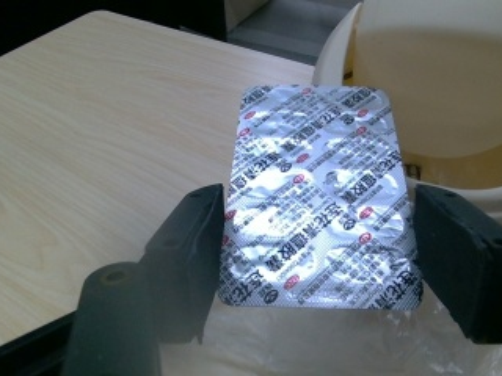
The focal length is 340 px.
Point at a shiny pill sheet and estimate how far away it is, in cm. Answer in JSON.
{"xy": [317, 195], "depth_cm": 9.2}
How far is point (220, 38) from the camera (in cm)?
158.3
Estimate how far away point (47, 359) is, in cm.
6.2
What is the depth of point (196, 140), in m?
0.37
